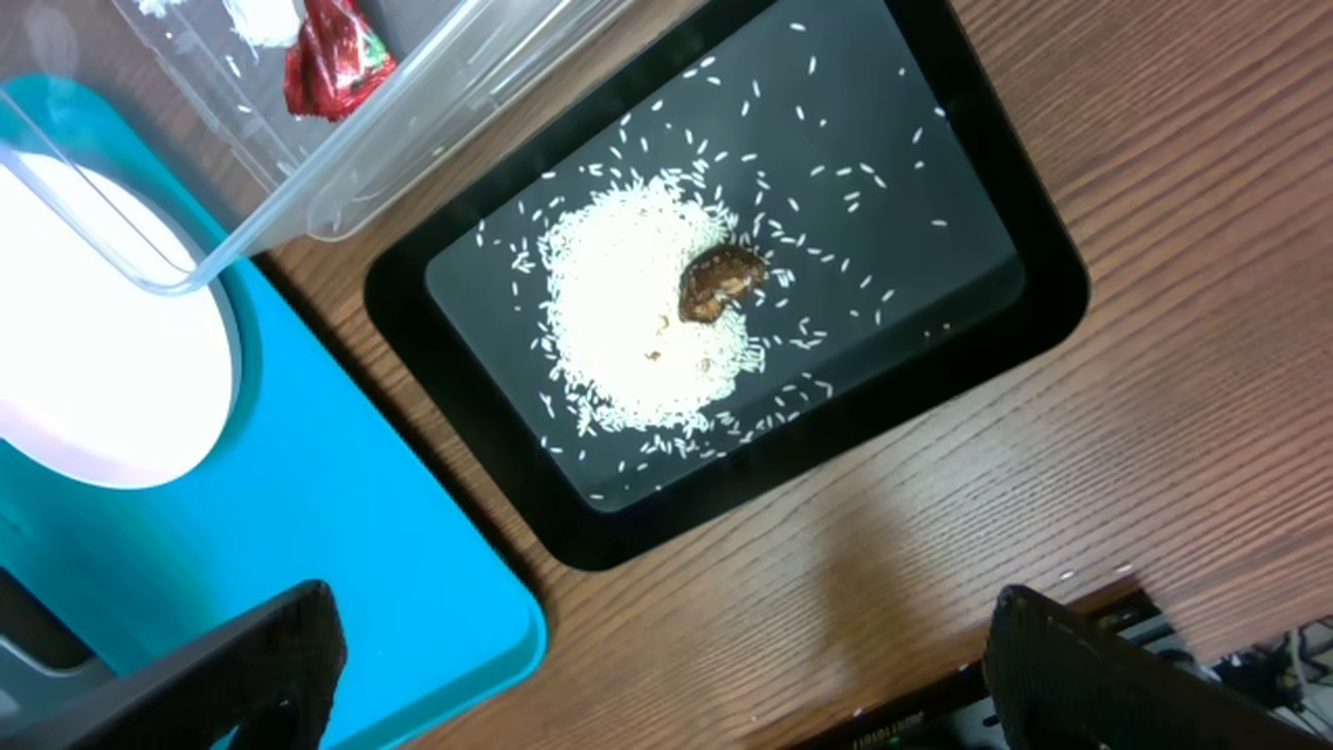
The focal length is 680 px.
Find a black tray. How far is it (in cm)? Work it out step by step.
Position in the image: (988, 278)
Edge pixels: (615, 75), (815, 462)
Apparent size = sqrt((815 - 615)^2 + (462 - 75)^2) = 436 px
Real size: about 19.8 cm
Distance = focal length * real size / apparent size = 680 * 19.8 / 436 = 30.9 cm
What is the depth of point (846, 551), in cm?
36.1
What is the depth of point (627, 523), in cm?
36.5
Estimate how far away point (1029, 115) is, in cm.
27.9
